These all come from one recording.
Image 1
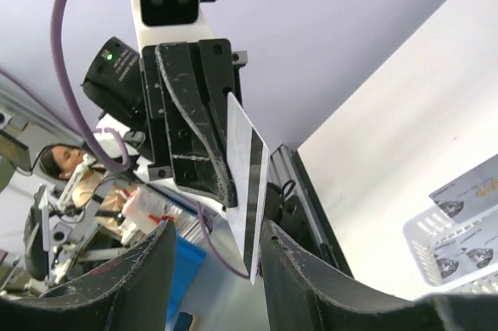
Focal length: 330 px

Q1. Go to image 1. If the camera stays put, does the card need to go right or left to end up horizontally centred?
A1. left

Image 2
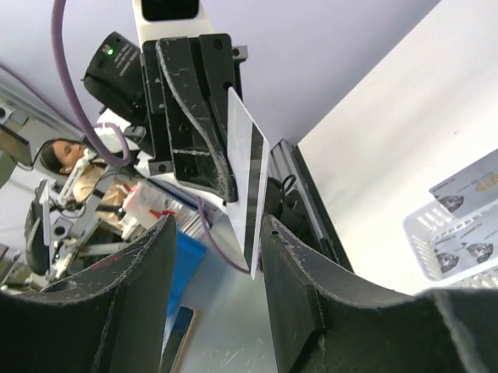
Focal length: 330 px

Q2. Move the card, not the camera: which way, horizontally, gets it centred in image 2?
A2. left

